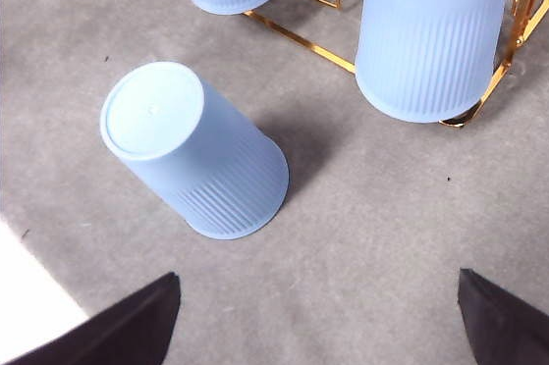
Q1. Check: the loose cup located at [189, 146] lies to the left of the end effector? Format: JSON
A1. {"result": true}

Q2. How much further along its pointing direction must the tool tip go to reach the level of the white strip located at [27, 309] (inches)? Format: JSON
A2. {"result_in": 6.1}

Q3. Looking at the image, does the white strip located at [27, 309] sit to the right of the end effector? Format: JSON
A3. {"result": false}

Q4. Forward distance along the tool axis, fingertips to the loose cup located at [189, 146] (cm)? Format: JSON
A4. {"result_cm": 10.3}

